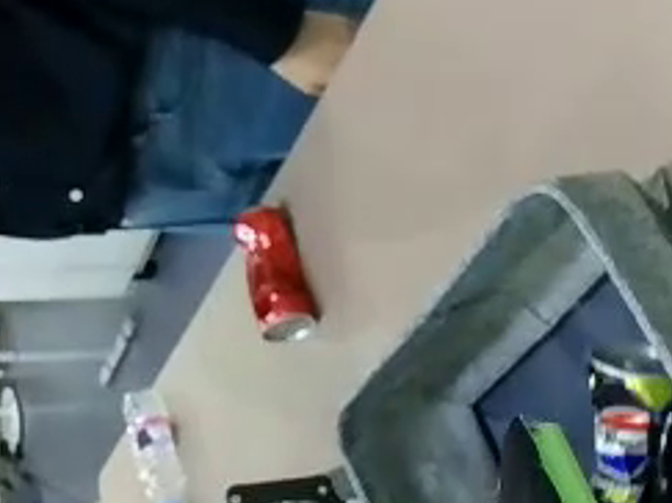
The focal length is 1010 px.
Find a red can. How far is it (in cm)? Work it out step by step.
Location: (283, 297)
Endpoints: (254, 212), (294, 338)
Apparent span = √((294 - 254)² + (338 - 212)²) = 132 px
Actual span ≈ 12.6 cm
Distance = focal length × actual span / apparent span = 1010 × 12.6 / 132 = 96.4 cm
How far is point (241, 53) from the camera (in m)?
1.08
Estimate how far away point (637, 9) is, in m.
0.56
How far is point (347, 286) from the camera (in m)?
0.88
